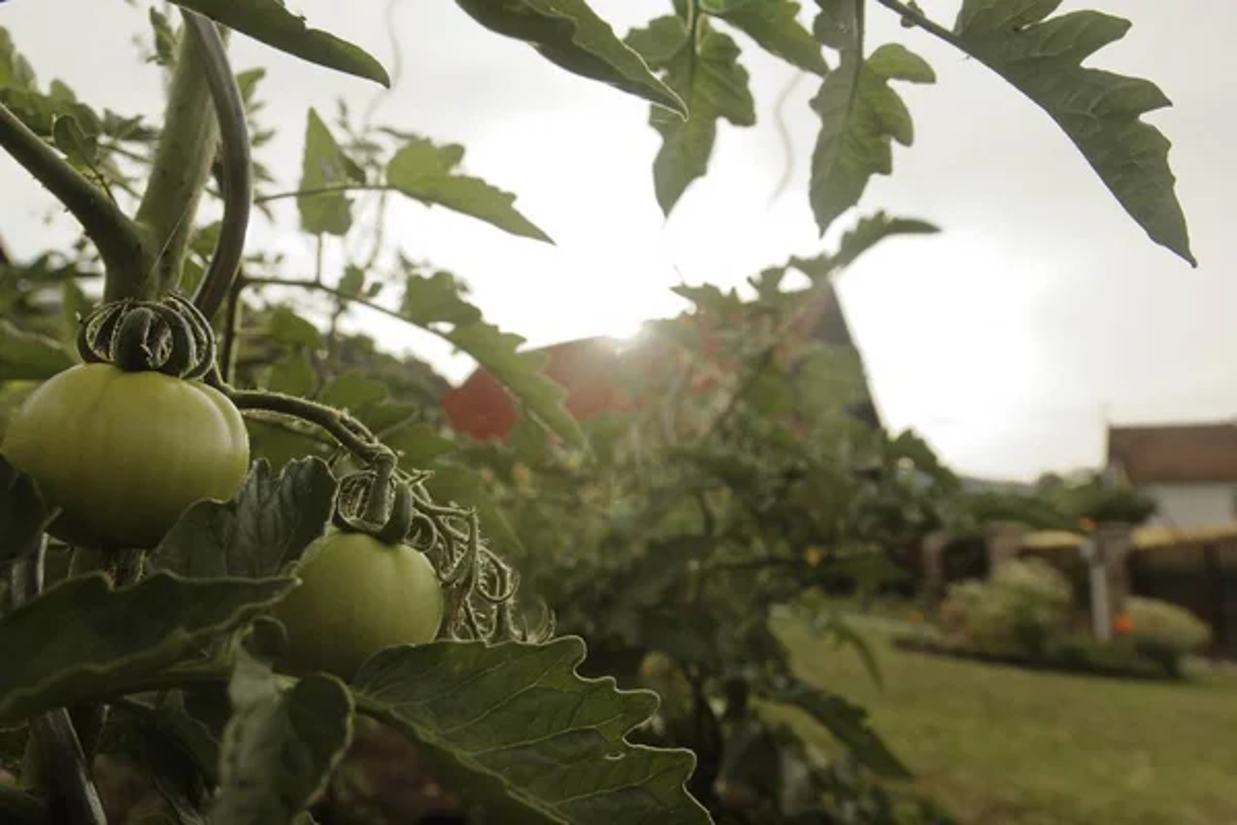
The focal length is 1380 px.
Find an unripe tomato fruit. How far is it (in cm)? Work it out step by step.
Position in the image: (357, 603)
Endpoints: (277, 663), (431, 568)
Apparent size = √((431 - 277)² + (663 - 568)²) = 181 px
Real size ≈ 5.3 cm
Depth = focal length × real size / apparent size = 1380 × 5.3 / 181 = 40.4 cm
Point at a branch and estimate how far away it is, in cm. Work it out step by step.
Position in the image: (229, 163)
Endpoints: (209, 19), (221, 304)
Apparent size = √((221 - 209)² + (304 - 19)²) = 285 px
Real size ≈ 9.8 cm
Depth = focal length × real size / apparent size = 1380 × 9.8 / 285 = 47.5 cm
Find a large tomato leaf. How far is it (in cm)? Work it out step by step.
Position in the image: (701, 95)
Endpoints: (669, 213), (704, 25)
Apparent size = √((704 - 669)² + (213 - 25)²) = 191 px
Real size ≈ 8.9 cm
Depth = focal length × real size / apparent size = 1380 × 8.9 / 191 = 64.3 cm
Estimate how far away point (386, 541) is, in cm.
41.9
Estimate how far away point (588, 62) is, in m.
0.40
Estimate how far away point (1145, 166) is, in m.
0.48
